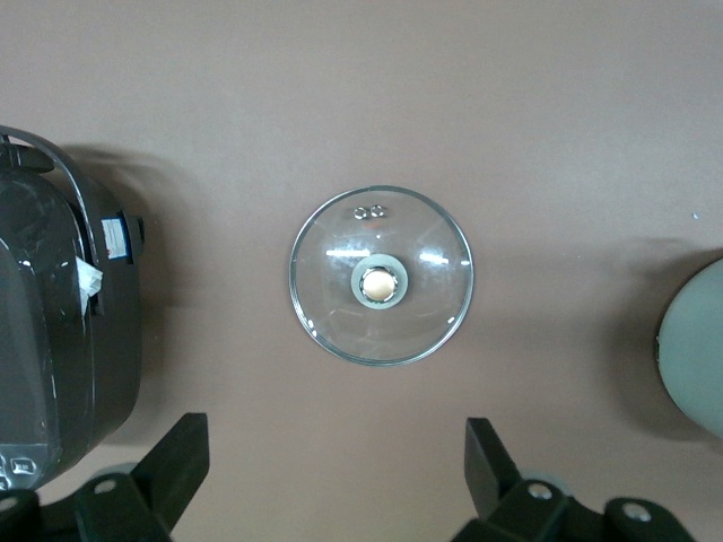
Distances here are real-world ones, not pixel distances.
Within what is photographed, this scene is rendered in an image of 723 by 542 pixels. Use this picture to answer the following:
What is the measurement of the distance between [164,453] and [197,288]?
19.67 inches

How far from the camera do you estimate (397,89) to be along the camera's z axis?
543 millimetres

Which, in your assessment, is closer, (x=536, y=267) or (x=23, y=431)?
(x=23, y=431)

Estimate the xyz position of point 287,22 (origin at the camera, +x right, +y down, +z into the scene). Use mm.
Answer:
(-96, -314, 536)

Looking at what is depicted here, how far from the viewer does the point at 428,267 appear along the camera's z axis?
22.53 inches

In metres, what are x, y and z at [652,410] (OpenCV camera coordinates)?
(0.390, 0.183, 0.588)

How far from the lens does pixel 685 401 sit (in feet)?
1.73

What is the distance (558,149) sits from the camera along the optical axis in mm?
545

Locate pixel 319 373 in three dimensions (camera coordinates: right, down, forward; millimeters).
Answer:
(-63, 133, 601)

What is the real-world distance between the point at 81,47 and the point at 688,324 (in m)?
0.82

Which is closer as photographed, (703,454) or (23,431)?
(23,431)

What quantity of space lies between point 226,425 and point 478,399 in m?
0.35

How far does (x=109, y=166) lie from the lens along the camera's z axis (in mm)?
570

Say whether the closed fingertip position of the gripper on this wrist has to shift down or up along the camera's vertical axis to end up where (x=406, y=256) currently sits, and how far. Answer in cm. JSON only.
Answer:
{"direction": "up", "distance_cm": 8.7}

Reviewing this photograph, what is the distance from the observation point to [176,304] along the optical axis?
59.5cm

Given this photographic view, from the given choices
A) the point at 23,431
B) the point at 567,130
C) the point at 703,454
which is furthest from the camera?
the point at 703,454

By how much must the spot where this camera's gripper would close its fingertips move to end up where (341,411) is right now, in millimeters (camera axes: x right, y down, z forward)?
(-22, 126, 443)

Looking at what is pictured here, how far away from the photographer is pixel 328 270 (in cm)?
57.9

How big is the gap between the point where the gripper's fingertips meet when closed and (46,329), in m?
0.40

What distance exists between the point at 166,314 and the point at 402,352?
32.7 centimetres

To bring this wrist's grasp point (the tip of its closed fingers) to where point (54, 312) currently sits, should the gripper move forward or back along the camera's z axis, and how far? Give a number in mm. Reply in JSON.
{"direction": "forward", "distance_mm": 262}

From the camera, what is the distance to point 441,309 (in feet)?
1.90

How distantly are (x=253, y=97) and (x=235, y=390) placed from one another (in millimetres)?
391

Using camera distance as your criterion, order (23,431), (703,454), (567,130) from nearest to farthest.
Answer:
1. (23,431)
2. (567,130)
3. (703,454)

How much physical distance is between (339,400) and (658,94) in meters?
0.56

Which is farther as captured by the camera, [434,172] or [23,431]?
[434,172]

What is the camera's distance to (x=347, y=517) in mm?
630
